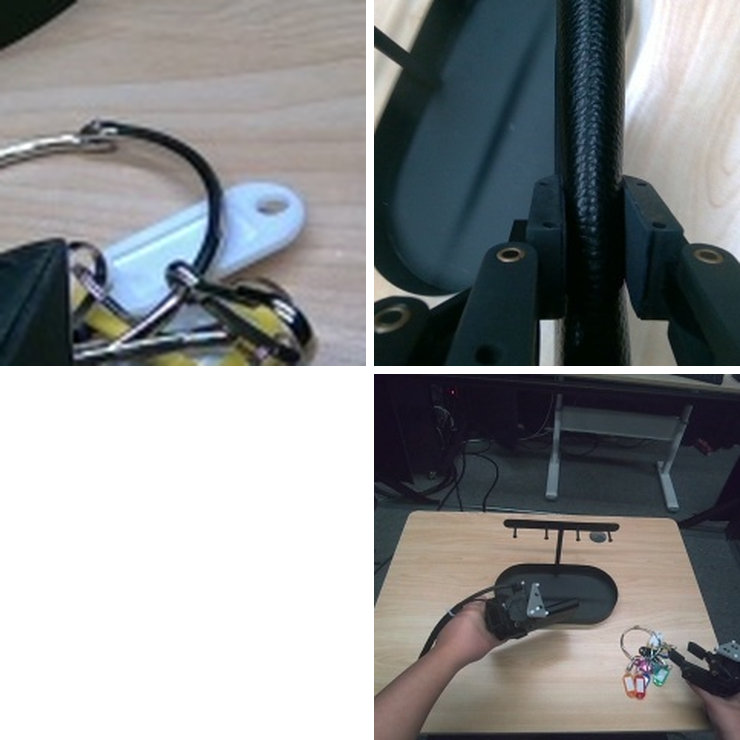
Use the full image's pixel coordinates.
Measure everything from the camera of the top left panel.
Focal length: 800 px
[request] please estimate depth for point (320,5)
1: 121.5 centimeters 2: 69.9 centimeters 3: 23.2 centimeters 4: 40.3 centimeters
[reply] 3
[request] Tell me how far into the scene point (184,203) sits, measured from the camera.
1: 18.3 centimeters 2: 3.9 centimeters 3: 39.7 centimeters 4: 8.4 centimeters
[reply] 1
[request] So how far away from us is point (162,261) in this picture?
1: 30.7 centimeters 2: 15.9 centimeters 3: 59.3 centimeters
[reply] 2
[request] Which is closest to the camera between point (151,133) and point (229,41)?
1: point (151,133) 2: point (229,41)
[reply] 1
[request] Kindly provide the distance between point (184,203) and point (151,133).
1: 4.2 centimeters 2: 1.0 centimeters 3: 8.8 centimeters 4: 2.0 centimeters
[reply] 4
